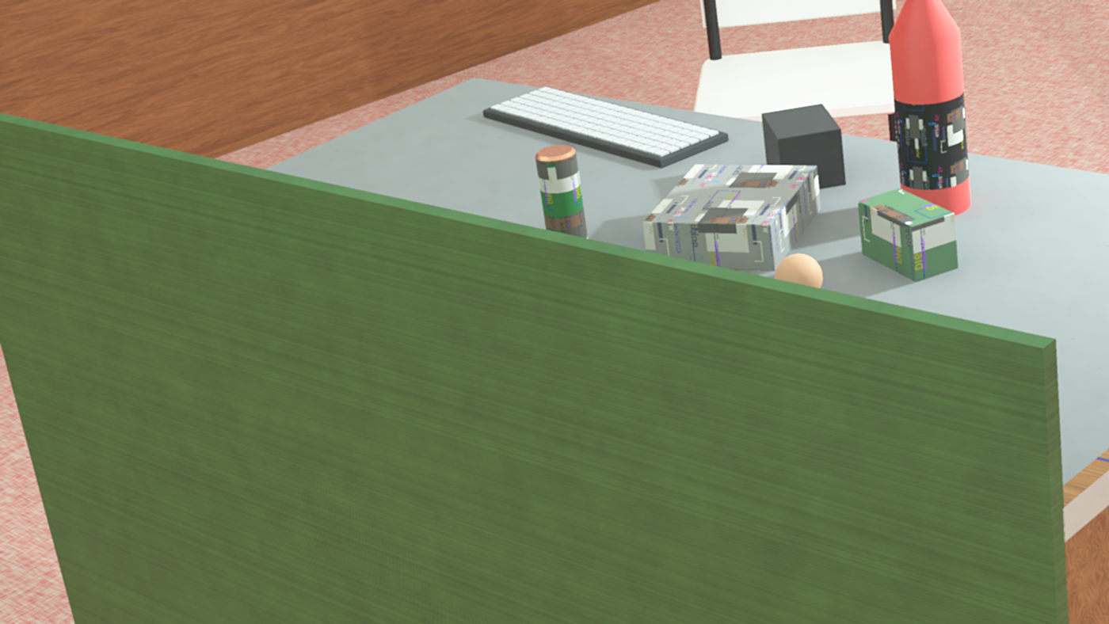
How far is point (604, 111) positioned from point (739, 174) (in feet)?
1.668

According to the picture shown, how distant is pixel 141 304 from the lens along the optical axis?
267.8 centimetres

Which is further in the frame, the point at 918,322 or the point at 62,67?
the point at 62,67

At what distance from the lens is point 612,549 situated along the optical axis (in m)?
2.208

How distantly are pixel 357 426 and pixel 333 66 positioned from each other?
152.36 inches

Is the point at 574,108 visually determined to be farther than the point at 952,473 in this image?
Yes

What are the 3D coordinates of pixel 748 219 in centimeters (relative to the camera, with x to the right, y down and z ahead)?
(24.0, -11.4, 262.4)

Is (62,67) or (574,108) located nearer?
(574,108)

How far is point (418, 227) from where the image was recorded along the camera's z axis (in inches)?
87.61

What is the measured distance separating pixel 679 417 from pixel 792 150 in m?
0.861

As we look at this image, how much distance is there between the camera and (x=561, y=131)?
3.188m

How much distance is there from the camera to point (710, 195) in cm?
272.0

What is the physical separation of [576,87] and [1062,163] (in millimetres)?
1615

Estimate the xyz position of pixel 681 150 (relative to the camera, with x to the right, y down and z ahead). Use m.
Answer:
(0.182, -0.232, 3.037)

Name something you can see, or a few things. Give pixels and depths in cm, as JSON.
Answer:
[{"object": "can", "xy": [561, 190], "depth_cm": 273.4}, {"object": "keyboard", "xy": [606, 127], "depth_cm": 317.2}]

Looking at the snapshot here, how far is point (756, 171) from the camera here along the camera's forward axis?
2.777 meters

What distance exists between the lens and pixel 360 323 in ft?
7.756

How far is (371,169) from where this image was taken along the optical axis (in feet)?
10.475
